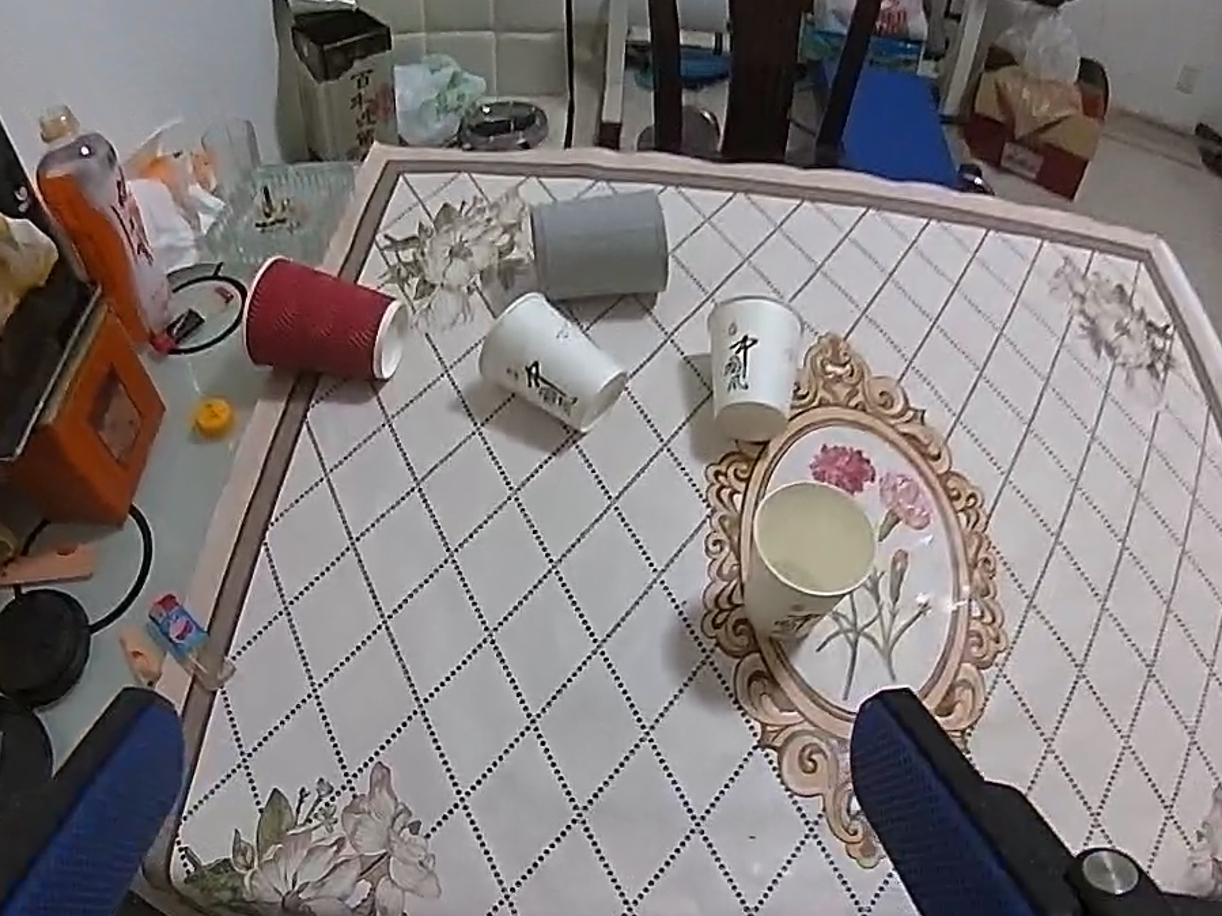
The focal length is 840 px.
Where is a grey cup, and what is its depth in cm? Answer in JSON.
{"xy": [598, 246], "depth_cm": 62.9}
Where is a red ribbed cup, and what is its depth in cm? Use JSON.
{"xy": [321, 315], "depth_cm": 59.5}
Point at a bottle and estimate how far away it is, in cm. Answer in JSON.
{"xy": [101, 208], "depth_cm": 57.3}
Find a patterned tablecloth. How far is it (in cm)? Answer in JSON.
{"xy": [507, 620], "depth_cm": 51.8}
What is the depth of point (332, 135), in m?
1.188
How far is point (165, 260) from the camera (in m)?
0.709
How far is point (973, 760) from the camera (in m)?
0.436
